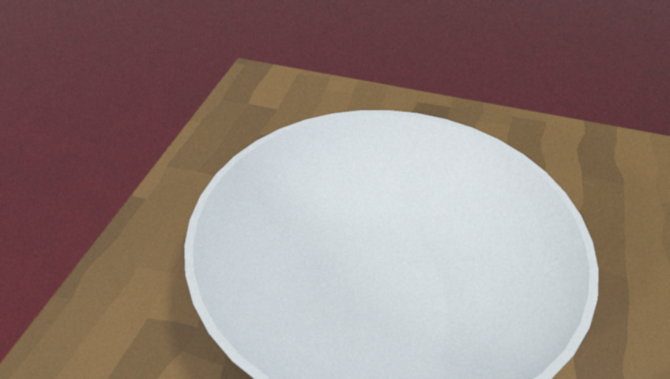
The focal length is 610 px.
In terms of distance to the camera, between the surface at (220, 219) and the surface at (207, 18) the larger belongs to the surface at (207, 18).
Along the camera's viewing axis, the surface at (645, 310) is 25.5 centimeters out.
From the viewpoint of this photo, the bowl at pixel (389, 254) is 27.0 centimeters away.
The z-distance from the camera to the surface at (302, 156) is 28.3 centimeters.
Of the surface at (381, 358) and the surface at (384, 258), the one in front from the camera's view is the surface at (381, 358).
The surface at (276, 313) is at a depth of 24.3 centimeters.
